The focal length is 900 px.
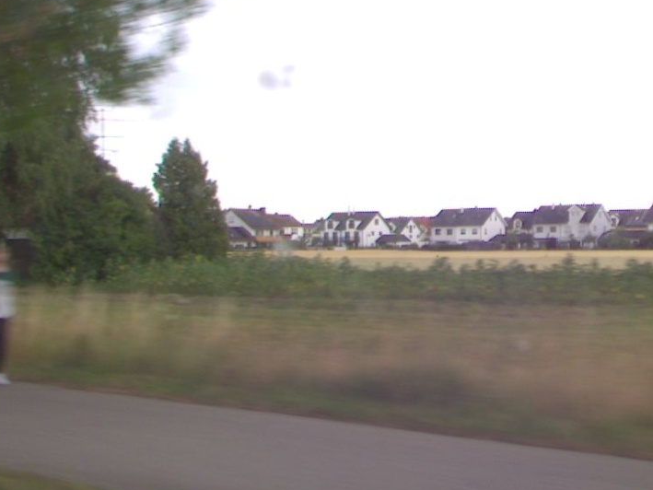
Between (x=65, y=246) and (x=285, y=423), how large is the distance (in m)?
37.4

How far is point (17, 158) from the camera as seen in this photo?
44.4 metres

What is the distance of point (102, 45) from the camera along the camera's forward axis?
10.2 m

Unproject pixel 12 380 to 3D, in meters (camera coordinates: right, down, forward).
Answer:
(-3.96, 1.70, 12.61)

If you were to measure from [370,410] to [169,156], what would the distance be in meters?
43.2

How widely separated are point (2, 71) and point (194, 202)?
39.5 meters

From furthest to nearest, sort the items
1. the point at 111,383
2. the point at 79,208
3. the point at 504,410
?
the point at 79,208, the point at 111,383, the point at 504,410

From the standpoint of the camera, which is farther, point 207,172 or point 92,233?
point 207,172

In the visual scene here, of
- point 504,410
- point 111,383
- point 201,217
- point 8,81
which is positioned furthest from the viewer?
point 201,217

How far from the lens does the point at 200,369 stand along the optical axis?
1126 centimetres

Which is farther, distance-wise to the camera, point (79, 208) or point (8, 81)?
point (79, 208)

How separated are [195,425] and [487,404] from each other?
2.79 m

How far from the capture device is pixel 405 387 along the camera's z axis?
9139 mm

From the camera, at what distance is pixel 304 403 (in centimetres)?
948

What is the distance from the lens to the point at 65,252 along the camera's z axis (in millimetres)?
44869

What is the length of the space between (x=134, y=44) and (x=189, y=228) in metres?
41.0

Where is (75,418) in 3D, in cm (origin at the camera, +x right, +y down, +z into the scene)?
(-241, 165, 950)

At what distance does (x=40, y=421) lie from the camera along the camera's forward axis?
946 centimetres

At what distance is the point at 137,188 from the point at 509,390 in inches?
1565

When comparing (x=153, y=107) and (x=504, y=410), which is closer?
(x=504, y=410)

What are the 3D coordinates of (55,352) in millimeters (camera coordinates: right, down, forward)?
(-3820, 1502, 14016)

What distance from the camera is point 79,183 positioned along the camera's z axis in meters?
46.3

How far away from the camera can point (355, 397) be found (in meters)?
9.43
